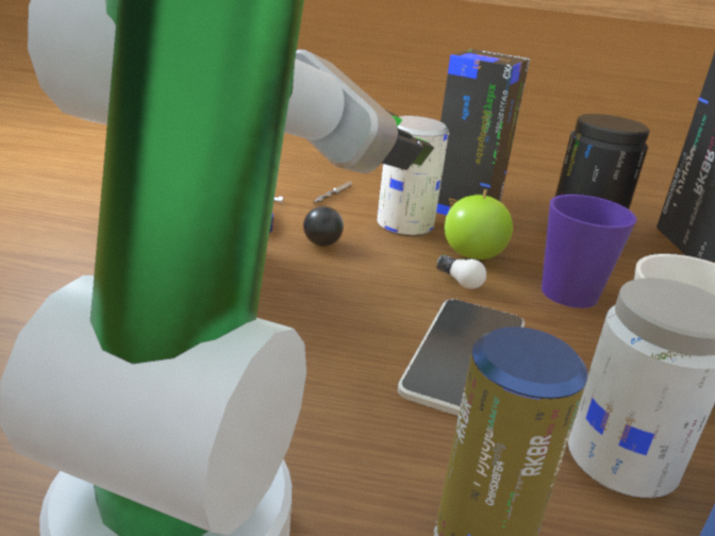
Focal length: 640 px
### Need the farther of the can located at column 510, row 433 and the box located at column 479, row 123 from the camera.
A: the box
B: the can
A: the box

### How far does the camera sit from the bulb located at column 463, row 271?
A: 12.7 centimetres
B: 134.9 centimetres
C: 27.9 centimetres
D: 61.4 centimetres
D: 61.4 centimetres

### Quick sanity check: the jar located at column 652, row 385 more than 20 centimetres out from the camera?
A: Yes
B: No
A: Yes

### Please report the distance between the lens and the surface at column 322, row 97.
A: 44.8 centimetres
B: 13.0 centimetres
C: 24.1 centimetres
D: 7.0 centimetres
A: 44.8 centimetres

### Does the surface at column 389, row 129 lie farther from the camera than the surface at column 416, row 87?
A: Yes
B: No
B: No

### The surface at column 459, row 509 is how far from the camera?
A: 32.1 centimetres
B: 22.2 centimetres
A: 32.1 centimetres

### If I'm looking through this camera, how far away is the surface at column 593, row 228?
A: 56.4 centimetres
B: 548.2 centimetres
C: 256.8 centimetres
D: 120.3 centimetres
A: 56.4 centimetres

### Estimate the real-world distance between the bulb located at column 463, row 271 and the box located at column 479, row 123.
A: 74.5 centimetres
B: 20.6 centimetres
C: 39.1 centimetres
D: 141.9 centimetres
B: 20.6 centimetres

